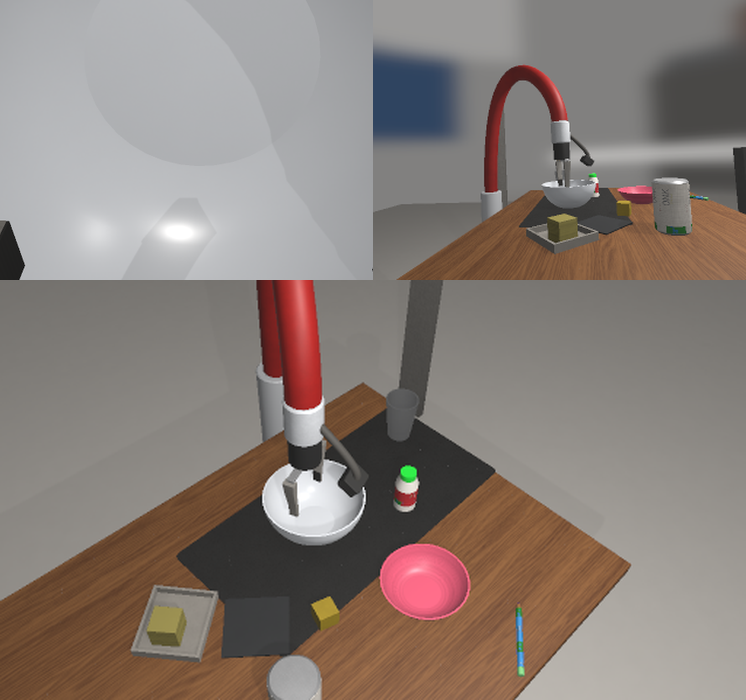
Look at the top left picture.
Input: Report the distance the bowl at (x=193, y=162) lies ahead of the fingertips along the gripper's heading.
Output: 2.3 inches
